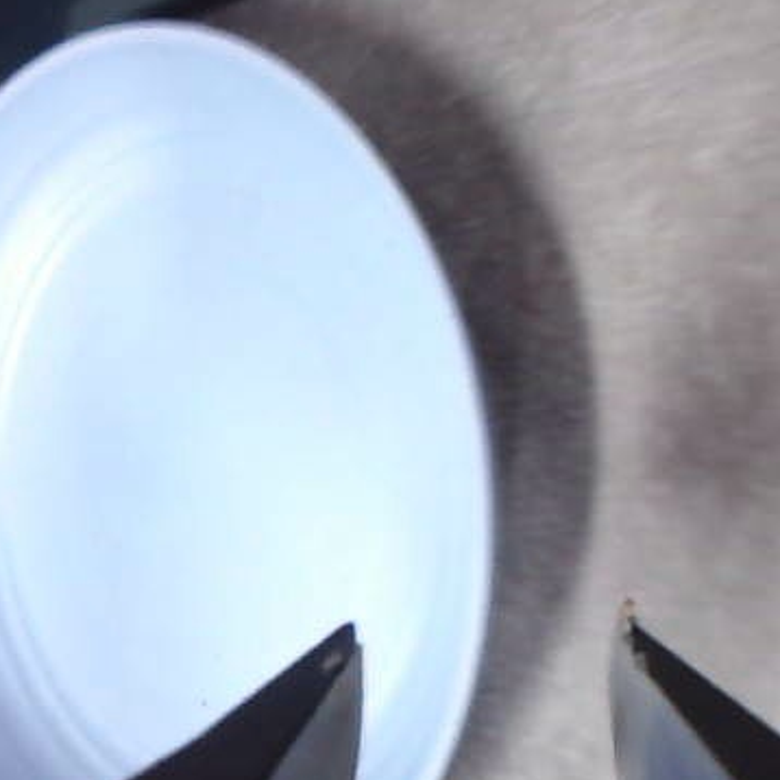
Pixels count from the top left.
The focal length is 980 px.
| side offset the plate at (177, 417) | Left 77 mm |
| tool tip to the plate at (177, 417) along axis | 124 mm |
